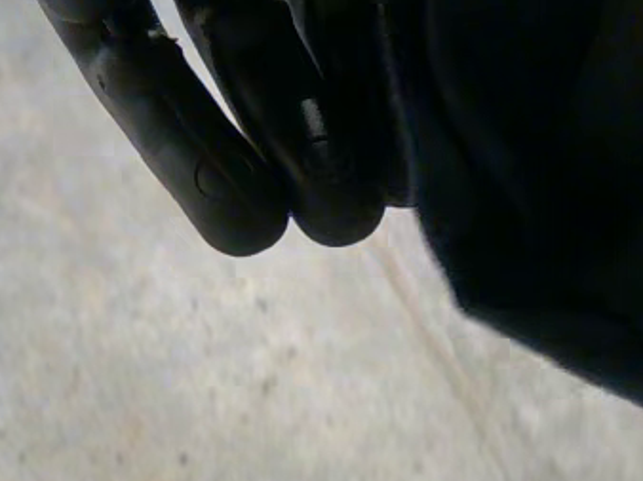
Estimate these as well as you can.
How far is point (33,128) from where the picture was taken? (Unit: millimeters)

I'd estimate 915 mm.

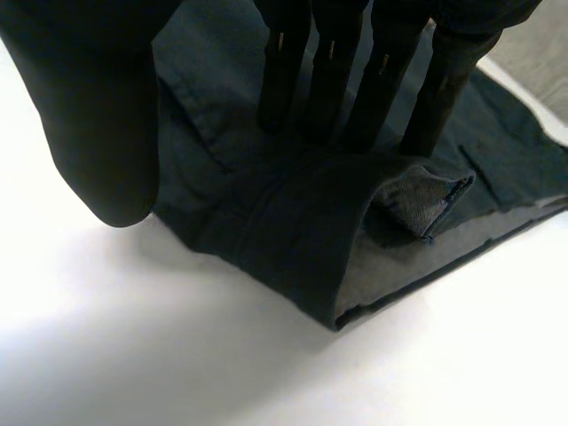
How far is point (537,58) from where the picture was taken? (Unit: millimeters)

I'd estimate 591 mm.

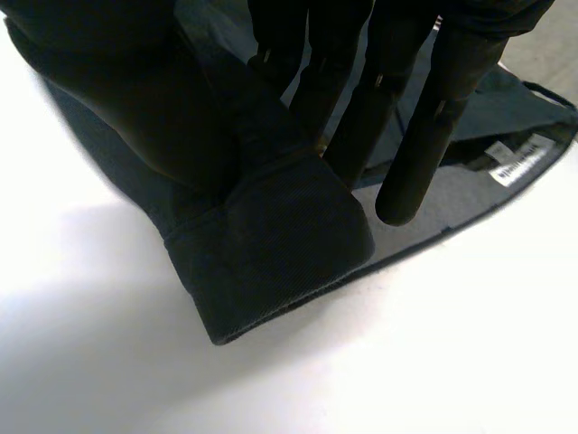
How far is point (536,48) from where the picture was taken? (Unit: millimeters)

I'd estimate 594 mm.

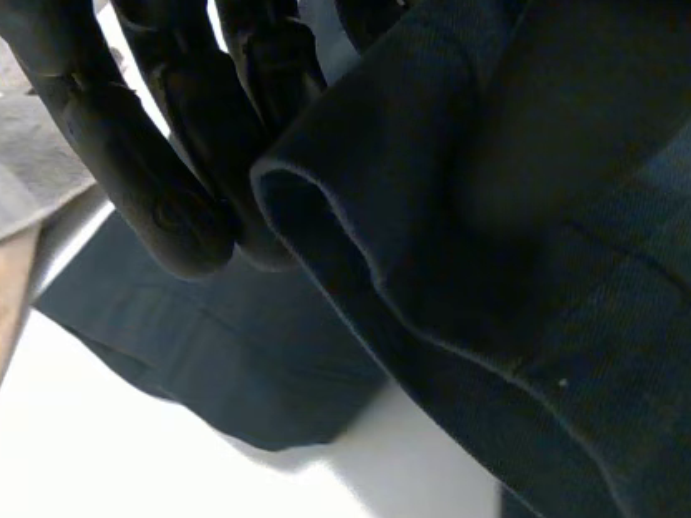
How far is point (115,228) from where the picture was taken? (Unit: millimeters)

I'd estimate 371 mm.

